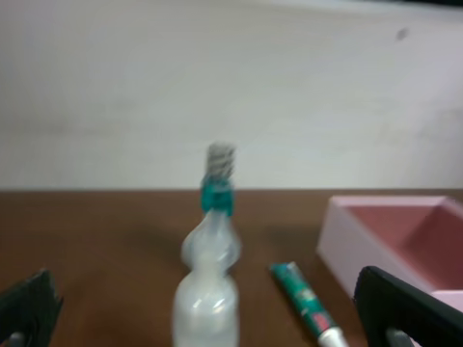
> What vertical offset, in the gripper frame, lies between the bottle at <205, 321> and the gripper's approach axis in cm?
down: 9.9 centimetres
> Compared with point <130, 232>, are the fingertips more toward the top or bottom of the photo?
bottom
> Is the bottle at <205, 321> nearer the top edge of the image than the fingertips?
no
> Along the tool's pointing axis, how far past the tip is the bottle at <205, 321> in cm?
about 6.6 centimetres
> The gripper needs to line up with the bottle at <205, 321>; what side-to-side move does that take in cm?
left: 0.2 centimetres
